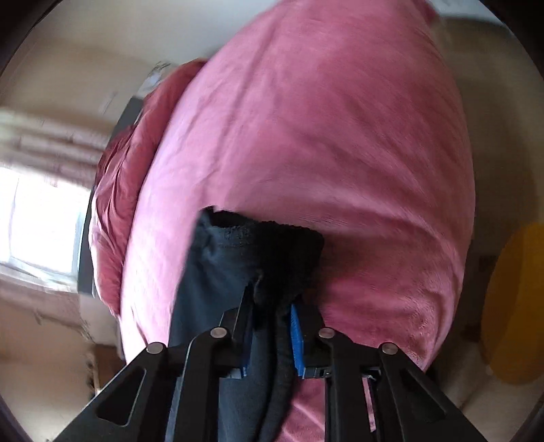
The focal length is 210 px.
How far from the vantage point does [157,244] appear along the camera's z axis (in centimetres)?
44.5

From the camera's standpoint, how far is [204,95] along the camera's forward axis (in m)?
0.50

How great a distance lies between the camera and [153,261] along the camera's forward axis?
449mm

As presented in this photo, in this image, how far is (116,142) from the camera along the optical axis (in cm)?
127.2

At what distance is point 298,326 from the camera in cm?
8.4

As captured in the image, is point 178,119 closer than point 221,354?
No

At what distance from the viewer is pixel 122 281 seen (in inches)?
37.01

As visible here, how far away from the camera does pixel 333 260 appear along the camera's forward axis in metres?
0.13

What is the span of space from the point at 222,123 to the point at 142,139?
0.87 metres

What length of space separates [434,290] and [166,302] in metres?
0.38

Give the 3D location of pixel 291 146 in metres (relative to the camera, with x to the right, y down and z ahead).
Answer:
(0.020, -0.085, 0.186)

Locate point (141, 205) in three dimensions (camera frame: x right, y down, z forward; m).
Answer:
(-0.638, -0.149, 0.885)

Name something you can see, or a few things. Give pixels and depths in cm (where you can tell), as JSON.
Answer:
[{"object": "bright window", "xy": [40, 221]}, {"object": "pants", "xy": [237, 258]}, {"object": "bed", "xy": [340, 135], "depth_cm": 14.9}]

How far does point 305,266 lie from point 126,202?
1119 millimetres

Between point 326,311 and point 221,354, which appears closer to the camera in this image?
point 221,354

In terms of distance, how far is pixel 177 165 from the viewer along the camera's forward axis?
0.46 meters

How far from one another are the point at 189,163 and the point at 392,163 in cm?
38.2

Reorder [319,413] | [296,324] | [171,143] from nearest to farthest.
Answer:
[296,324] < [319,413] < [171,143]
